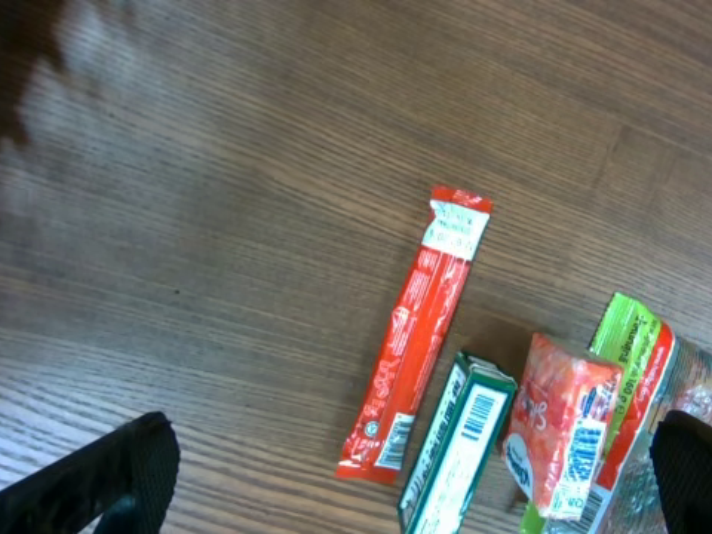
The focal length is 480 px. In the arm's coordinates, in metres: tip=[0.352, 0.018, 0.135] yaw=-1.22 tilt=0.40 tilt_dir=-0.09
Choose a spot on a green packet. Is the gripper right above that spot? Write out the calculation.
Green packet: at (473, 405)
Spot straight below the gripper: (363, 306)
Gap right in the image ≈ 0.048 m
Gap up in the image ≈ -0.042 m
Image right, in the arm's axes = (cos(yaw), sin(yaw)) = (cos(-1.22), sin(-1.22)) = (0.344, -0.939)
Image up, in the arm's axes = (-sin(yaw), cos(yaw)) = (0.939, 0.344)
Move = gap right · image right + gap up · image up = 0.048 · (0.344, -0.939) + (-0.042) · (0.939, 0.344) = (-0.023, -0.060) m
New position = tip + move = (0.352, 0.018) + (-0.023, -0.060) = (0.329, -0.042) m
Distance to move = √((-0.023)² + (-0.060)²) = 0.064 m
Lined up (within 0.02 m)? 0.064 ≥ 0.02, so no
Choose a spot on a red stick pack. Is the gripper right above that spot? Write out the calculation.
Red stick pack: at (376, 444)
Spot straight below the gripper: (363, 306)
Gap right in the image ≈ 0.006 m
Gap up in the image ≈ -0.069 m
Image right, in the arm's axes = (cos(yaw), sin(yaw)) = (cos(-1.22), sin(-1.22)) = (0.344, -0.939)
Image up, in the arm's axes = (-sin(yaw), cos(yaw)) = (0.939, 0.344)
Move = gap right · image right + gap up · image up = 0.006 · (0.344, -0.939) + (-0.069) · (0.939, 0.344) = (-0.063, -0.029) m
New position = tip + move = (0.352, 0.018) + (-0.063, -0.029) = (0.289, -0.011) m
Distance to move = √((-0.063)² + (-0.029)²) = 0.069 m
Lined up (within 0.02 m)? 0.069 ≥ 0.02, so no
